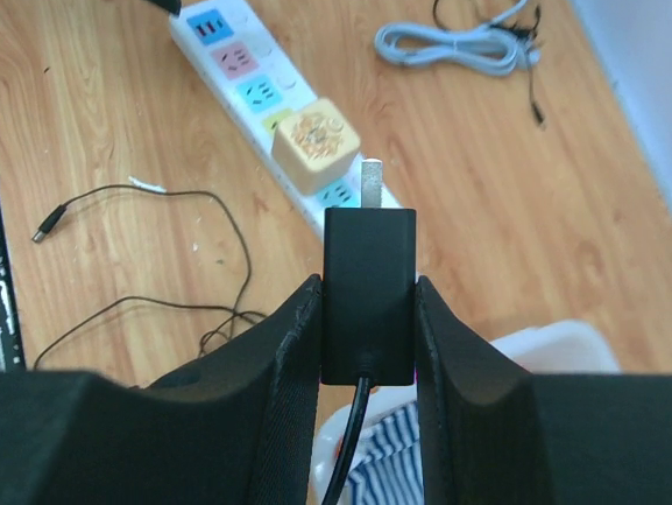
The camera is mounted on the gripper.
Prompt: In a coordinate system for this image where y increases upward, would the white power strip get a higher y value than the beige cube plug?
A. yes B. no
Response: A

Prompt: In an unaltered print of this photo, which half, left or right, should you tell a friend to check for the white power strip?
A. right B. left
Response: B

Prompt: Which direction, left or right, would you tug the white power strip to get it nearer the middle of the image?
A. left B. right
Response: B

